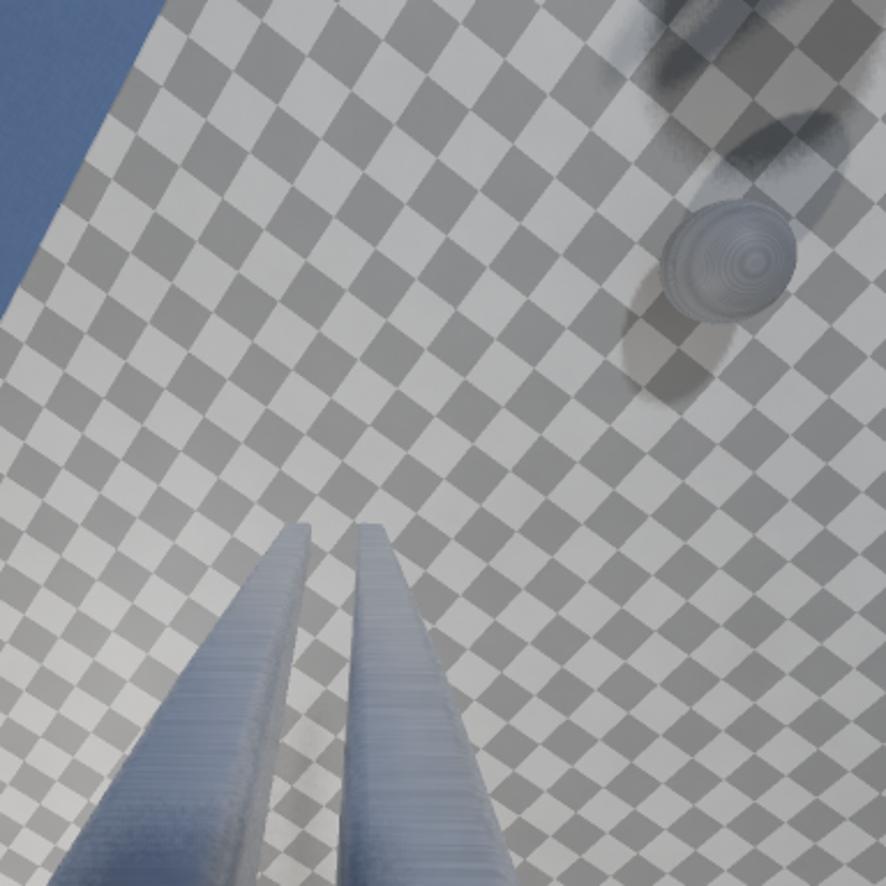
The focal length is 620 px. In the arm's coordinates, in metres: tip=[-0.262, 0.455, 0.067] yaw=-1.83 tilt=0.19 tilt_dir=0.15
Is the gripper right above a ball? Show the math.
Ball: pixel (727, 261)
Spot straight below the gripper: (375, 417)
Offset right in the picture ≈ 0.118 m
Offset up in the picture ≈ 0.066 m
Picture right, in the arm's axes = (cos(yaw), sin(yaw)) = (cos(-1.83), sin(-1.83)) = (-0.256, -0.967)
Picture up, in the arm's axes = (-sin(yaw), cos(yaw)) = (0.967, -0.256)
Move = offset right × picture right + offset up × picture up = 0.118 × (-0.256, -0.967) + 0.066 × (0.967, -0.256) = (0.034, -0.131) m
Goal = tip + move = (-0.262, 0.455) + (0.034, -0.131) = (-0.228, 0.324) m
Length of the move = √(0.034² + (-0.131)²) = 0.135 m
Lined up (within 0.02 m)? 0.135 ≥ 0.02, so no
